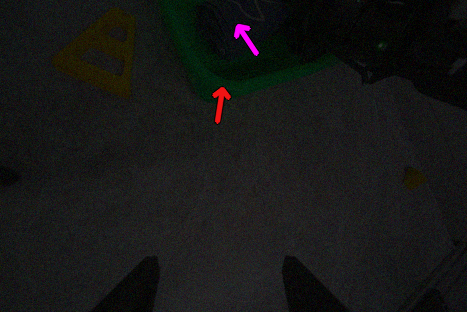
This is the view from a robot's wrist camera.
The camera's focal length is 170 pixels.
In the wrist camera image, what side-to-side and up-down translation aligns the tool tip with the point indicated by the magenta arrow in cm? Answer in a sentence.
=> The lateral and vertical move bringing the gripper in line with the point indicated by the magenta arrow is 2.1cm right and 13.5cm up.
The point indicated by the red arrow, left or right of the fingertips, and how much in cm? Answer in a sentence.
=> Measured sideways from the fingers, the position of the point indicated by the red arrow is 0.2cm left.
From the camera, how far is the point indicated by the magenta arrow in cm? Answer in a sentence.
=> The camera's distance to the point indicated by the magenta arrow comes out to 25.0cm.
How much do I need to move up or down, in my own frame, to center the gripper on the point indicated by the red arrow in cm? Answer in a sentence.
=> In the gripper's own frame, the point indicated by the red arrow's up/down displacement from the approach line is 6.3cm up.
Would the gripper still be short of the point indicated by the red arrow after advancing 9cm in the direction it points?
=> Yep
